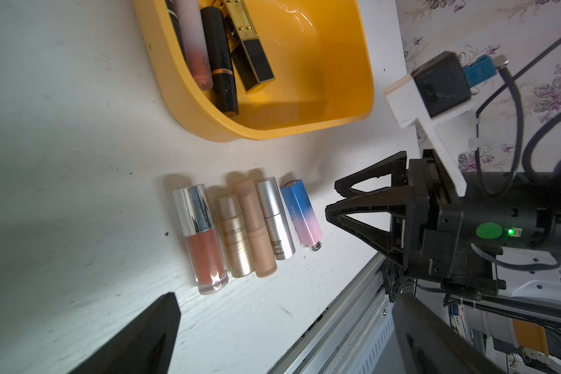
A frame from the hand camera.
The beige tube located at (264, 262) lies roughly ten centimetres from the fingertips.
